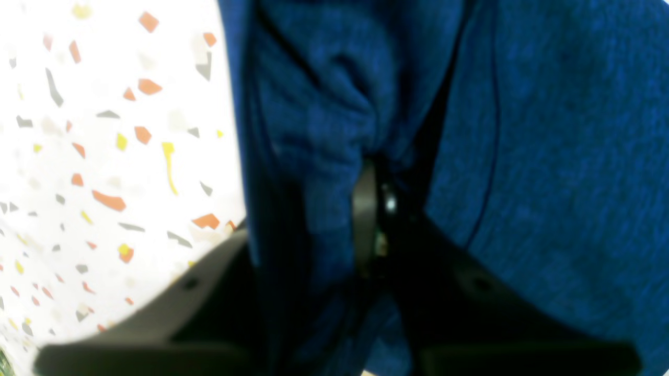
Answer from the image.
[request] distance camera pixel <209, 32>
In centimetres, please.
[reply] Approximately 10 centimetres.
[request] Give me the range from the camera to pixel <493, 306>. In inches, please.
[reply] Approximately 2 inches.
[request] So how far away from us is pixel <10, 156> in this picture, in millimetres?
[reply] Depth: 140 millimetres.
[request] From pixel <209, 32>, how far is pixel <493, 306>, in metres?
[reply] I get 0.12 metres.
